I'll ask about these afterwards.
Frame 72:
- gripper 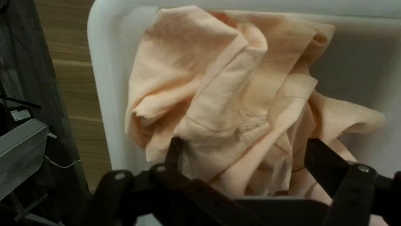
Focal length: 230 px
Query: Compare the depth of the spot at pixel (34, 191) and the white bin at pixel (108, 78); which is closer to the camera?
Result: The white bin at pixel (108, 78)
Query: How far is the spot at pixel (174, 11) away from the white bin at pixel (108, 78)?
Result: 7.0 cm
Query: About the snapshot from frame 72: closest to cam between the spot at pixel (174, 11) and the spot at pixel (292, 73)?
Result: The spot at pixel (174, 11)
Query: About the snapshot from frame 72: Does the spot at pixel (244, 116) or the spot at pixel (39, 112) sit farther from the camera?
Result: The spot at pixel (39, 112)
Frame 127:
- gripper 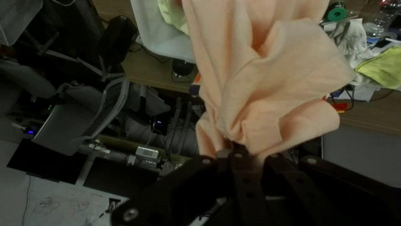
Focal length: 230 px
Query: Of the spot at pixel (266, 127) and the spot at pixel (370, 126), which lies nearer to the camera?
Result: The spot at pixel (266, 127)
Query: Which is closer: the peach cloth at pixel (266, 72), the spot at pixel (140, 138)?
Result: The peach cloth at pixel (266, 72)
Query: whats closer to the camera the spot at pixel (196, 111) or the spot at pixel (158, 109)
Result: The spot at pixel (158, 109)
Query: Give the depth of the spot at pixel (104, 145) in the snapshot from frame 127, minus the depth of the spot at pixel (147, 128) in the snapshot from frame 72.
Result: 271.6 cm
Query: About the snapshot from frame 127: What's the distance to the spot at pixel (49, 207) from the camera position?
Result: 286.0 cm
